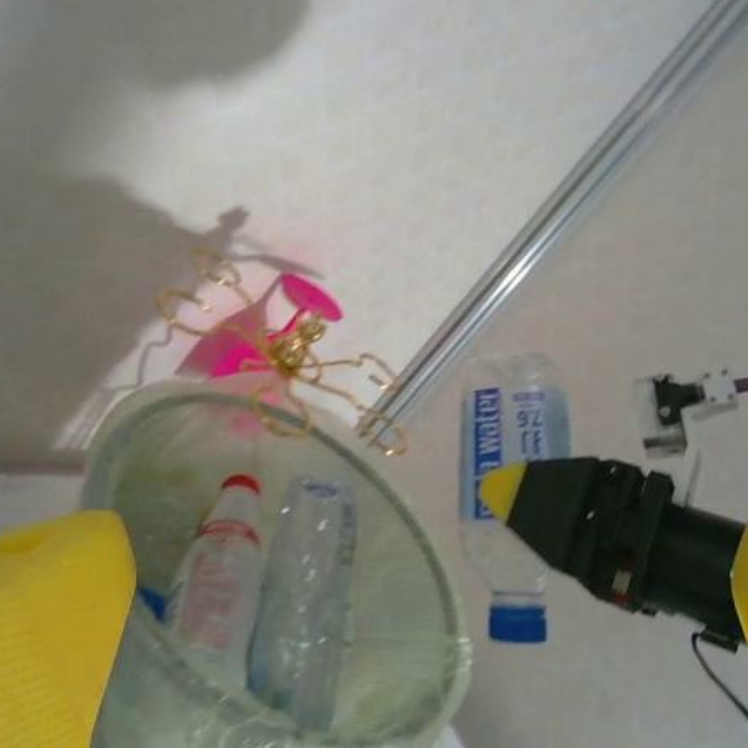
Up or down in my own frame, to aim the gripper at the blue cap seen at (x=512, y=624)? down
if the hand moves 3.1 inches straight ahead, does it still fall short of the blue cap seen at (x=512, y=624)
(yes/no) yes
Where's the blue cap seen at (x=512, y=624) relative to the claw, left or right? right
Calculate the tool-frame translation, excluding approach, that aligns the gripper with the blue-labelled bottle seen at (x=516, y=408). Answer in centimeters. 4.7 centimeters to the right; 14.8 centimeters down
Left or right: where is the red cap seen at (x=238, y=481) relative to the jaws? left
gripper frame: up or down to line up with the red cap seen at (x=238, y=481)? down
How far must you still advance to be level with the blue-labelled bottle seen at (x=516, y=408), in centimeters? about 24.8 centimeters
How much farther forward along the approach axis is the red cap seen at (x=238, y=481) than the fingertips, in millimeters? about 307 millimeters
